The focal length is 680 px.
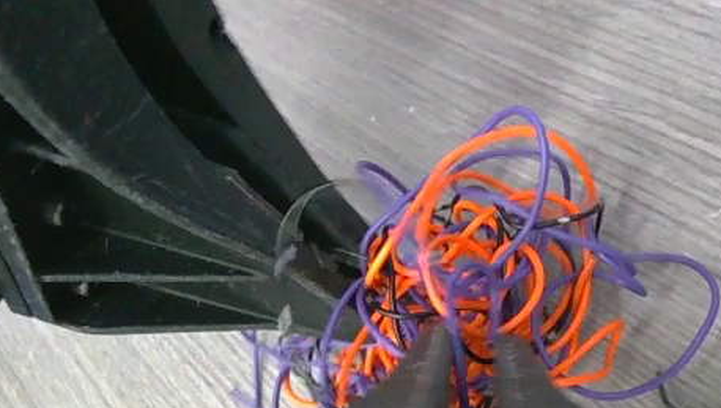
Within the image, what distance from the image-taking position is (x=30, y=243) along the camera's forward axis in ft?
0.485

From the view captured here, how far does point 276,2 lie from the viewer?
28.9 cm

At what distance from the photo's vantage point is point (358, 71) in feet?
0.826

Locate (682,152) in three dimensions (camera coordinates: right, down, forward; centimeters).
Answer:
(8.4, -1.4, 16.8)

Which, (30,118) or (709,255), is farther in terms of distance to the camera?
(709,255)

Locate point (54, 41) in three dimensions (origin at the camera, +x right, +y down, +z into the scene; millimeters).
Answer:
(-45, -24, 114)

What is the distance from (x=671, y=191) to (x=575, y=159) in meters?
0.027

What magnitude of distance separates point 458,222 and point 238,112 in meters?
0.056

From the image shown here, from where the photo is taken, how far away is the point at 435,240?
155 mm

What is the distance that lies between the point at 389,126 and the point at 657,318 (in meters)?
0.113

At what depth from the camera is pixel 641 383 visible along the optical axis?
16.4cm

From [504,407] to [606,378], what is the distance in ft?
0.288

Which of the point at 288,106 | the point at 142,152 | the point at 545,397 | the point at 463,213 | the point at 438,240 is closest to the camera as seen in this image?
the point at 545,397

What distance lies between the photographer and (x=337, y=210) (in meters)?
0.170

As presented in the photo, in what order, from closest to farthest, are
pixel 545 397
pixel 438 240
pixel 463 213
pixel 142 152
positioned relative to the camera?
1. pixel 545 397
2. pixel 142 152
3. pixel 438 240
4. pixel 463 213

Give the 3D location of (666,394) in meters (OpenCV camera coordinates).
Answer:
(0.077, 0.048, 0.159)

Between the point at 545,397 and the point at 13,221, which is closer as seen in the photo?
the point at 545,397

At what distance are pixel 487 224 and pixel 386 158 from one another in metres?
0.079

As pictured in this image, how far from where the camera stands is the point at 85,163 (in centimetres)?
12.4

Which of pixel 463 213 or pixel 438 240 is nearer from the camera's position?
pixel 438 240

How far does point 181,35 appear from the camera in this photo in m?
0.143

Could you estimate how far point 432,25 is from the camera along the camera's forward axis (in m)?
0.233

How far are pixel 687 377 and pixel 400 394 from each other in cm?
9.5
